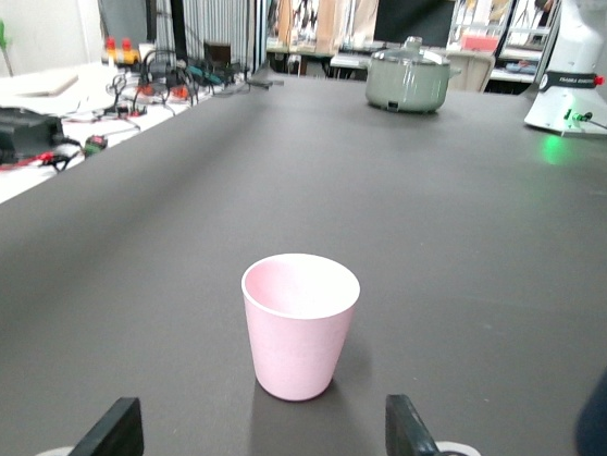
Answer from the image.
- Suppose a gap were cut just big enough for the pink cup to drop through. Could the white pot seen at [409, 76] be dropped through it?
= no
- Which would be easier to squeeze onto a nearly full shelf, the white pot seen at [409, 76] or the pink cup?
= the pink cup
